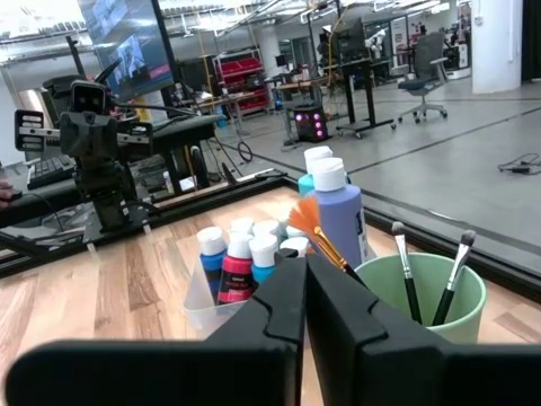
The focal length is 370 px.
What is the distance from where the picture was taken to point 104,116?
21.16 inches

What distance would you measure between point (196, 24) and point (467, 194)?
4345 millimetres

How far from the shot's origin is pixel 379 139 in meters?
4.56

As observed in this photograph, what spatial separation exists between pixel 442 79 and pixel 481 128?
1178mm

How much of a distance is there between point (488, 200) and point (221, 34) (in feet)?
14.37

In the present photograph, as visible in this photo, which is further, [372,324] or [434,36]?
[434,36]

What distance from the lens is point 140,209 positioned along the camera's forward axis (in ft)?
2.50

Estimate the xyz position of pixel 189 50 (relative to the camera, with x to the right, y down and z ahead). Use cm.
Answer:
(-117.3, -222.5, 535.4)

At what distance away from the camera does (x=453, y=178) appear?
2.95 metres

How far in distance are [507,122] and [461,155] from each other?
1184mm

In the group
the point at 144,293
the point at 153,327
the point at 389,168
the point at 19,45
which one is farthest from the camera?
the point at 19,45

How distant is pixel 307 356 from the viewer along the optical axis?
332 mm

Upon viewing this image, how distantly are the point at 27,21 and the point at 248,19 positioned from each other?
2.88m

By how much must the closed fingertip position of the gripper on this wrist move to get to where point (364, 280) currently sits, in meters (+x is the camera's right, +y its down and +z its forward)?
(0.056, 0.036, 0.152)

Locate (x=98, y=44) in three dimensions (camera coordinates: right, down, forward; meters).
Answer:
(-0.622, -0.573, 1.326)

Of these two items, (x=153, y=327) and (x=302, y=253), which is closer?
(x=302, y=253)

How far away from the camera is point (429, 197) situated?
2.70 metres

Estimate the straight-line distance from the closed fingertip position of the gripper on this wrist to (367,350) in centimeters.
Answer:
5.2

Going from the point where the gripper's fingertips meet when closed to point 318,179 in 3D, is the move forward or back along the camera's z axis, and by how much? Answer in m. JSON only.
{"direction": "forward", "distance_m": 0.200}

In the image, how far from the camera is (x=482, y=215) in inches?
90.22

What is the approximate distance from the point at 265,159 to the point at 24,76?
342.4cm

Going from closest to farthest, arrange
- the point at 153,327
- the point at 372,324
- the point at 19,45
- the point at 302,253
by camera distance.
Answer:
the point at 372,324, the point at 302,253, the point at 153,327, the point at 19,45

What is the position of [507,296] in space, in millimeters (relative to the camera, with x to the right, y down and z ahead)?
(230, 90, 352)

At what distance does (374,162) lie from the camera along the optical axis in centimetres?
373.1

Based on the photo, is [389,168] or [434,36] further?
[434,36]

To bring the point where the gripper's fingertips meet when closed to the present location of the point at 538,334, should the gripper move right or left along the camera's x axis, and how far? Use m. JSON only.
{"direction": "right", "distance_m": 0.212}

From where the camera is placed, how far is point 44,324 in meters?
0.48
